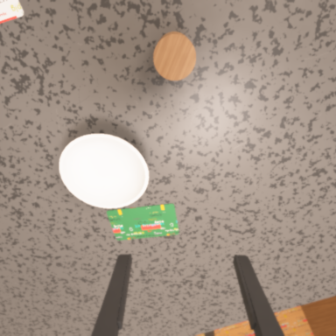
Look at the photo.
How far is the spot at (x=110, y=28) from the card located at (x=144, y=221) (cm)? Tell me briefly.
The distance is about 21.7 centimeters.
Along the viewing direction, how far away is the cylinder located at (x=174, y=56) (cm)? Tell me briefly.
17.7 centimeters.
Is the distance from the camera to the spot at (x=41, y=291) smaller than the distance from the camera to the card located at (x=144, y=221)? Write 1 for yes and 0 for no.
0
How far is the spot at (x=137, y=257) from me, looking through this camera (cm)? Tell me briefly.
Approximately 35.1 centimeters.
